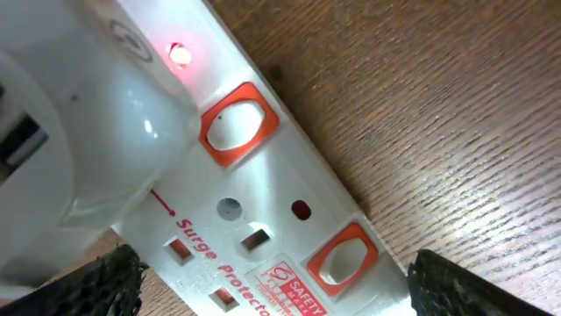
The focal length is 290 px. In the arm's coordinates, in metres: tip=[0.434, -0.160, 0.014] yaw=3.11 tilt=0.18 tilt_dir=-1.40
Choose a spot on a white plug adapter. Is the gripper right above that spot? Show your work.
White plug adapter: pixel (71, 132)
Spot straight below the gripper: (277, 261)
Error right in the image ~ -0.032 m
Error up in the image ~ 0.050 m
Image right, in the arm's axes = (cos(yaw), sin(yaw)) = (cos(3.11), sin(3.11)) = (-1.000, 0.032)
Image up, in the arm's axes = (-sin(yaw), cos(yaw)) = (-0.032, -1.000)
Move = error right * image right + error up * image up = -0.032 * (-1.000, 0.032) + 0.050 * (-0.032, -1.000) = (0.030, -0.051) m
New position = tip + move = (0.434, -0.160) + (0.030, -0.051) = (0.464, -0.211) m
Distance to move = sqrt(0.030**2 + (-0.051)**2) = 0.059 m
Lined up (within 0.02 m)? 0.059 >= 0.02, so no
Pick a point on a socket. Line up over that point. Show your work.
Socket: pixel (255, 220)
Spot straight below the gripper: (277, 261)
Error right in the image ~ -0.007 m
Error up in the image ~ 0.018 m
Image right, in the arm's axes = (cos(yaw), sin(yaw)) = (cos(3.11), sin(3.11)) = (-1.000, 0.032)
Image up, in the arm's axes = (-sin(yaw), cos(yaw)) = (-0.032, -1.000)
Move = error right * image right + error up * image up = -0.007 * (-1.000, 0.032) + 0.018 * (-0.032, -1.000) = (0.006, -0.018) m
New position = tip + move = (0.434, -0.160) + (0.006, -0.018) = (0.440, -0.178) m
Distance to move = sqrt(0.006**2 + (-0.018)**2) = 0.019 m
Already lined up (within 0.02 m)? 0.019 < 0.02, so yes
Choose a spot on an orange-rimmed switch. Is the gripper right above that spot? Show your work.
Orange-rimmed switch: pixel (235, 124)
Spot straight below the gripper: (277, 261)
Error right in the image ~ -0.011 m
Error up in the image ~ 0.047 m
Image right, in the arm's axes = (cos(yaw), sin(yaw)) = (cos(3.11), sin(3.11)) = (-1.000, 0.032)
Image up, in the arm's axes = (-sin(yaw), cos(yaw)) = (-0.032, -1.000)
Move = error right * image right + error up * image up = -0.011 * (-1.000, 0.032) + 0.047 * (-0.032, -1.000) = (0.009, -0.047) m
New position = tip + move = (0.434, -0.160) + (0.009, -0.047) = (0.443, -0.207) m
Distance to move = sqrt(0.009**2 + (-0.047)**2) = 0.048 m
Lined up (within 0.02 m)? 0.048 >= 0.02, so no
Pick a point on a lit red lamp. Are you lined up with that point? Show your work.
Lit red lamp: pixel (180, 54)
Spot straight below the gripper: (277, 261)
Error right in the image ~ -0.026 m
Error up in the image ~ 0.065 m
Image right, in the arm's axes = (cos(yaw), sin(yaw)) = (cos(3.11), sin(3.11)) = (-1.000, 0.032)
Image up, in the arm's axes = (-sin(yaw), cos(yaw)) = (-0.032, -1.000)
Move = error right * image right + error up * image up = -0.026 * (-1.000, 0.032) + 0.065 * (-0.032, -1.000) = (0.024, -0.066) m
New position = tip + move = (0.434, -0.160) + (0.024, -0.066) = (0.458, -0.226) m
Distance to move = sqrt(0.024**2 + (-0.066)**2) = 0.070 m
Lined up (within 0.02 m)? 0.070 >= 0.02, so no
